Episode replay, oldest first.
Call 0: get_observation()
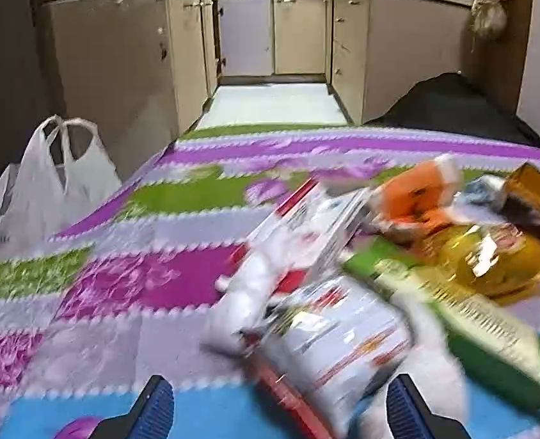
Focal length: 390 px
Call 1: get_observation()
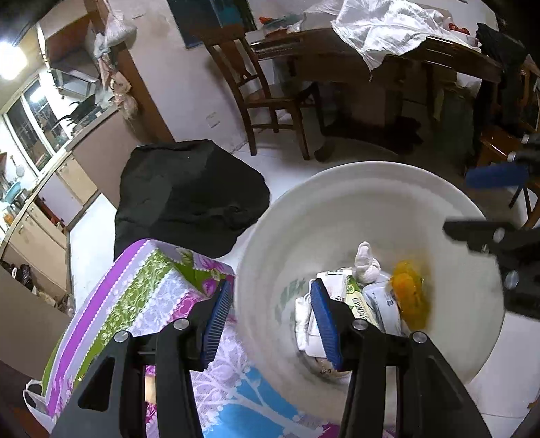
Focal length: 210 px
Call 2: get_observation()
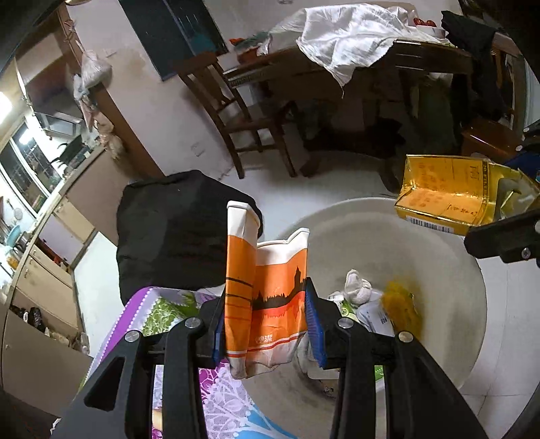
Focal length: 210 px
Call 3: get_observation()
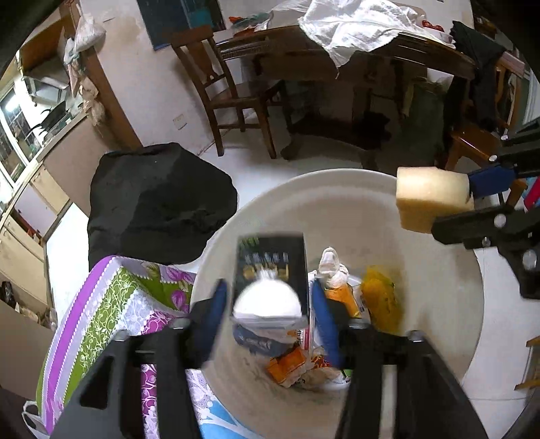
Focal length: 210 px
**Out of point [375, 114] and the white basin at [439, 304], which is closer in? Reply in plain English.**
Of point [375, 114] and the white basin at [439, 304], the lower depth value goes to the white basin at [439, 304].

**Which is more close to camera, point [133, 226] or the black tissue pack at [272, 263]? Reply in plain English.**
Of the black tissue pack at [272, 263] and point [133, 226], the one nearer the lens is the black tissue pack at [272, 263].

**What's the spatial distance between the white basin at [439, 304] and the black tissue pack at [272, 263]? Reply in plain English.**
Going straight from the white basin at [439, 304] to the black tissue pack at [272, 263] covers 7.6 inches.

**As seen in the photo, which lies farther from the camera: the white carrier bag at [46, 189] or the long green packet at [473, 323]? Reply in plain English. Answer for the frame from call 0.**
When the white carrier bag at [46, 189] and the long green packet at [473, 323] are compared by camera distance, the farther is the white carrier bag.

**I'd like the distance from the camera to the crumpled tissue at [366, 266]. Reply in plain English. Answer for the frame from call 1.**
The crumpled tissue at [366, 266] lies at roughly 11.7 inches from the camera.

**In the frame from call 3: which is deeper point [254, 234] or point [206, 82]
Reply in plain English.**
Of point [254, 234] and point [206, 82], the more distant from the viewpoint is point [206, 82].

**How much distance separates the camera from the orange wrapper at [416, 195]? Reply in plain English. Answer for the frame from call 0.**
Relative to the camera, the orange wrapper at [416, 195] sits at a depth of 11.6 inches.

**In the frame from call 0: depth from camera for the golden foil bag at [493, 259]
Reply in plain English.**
The distance from the camera to the golden foil bag at [493, 259] is 8.5 inches.

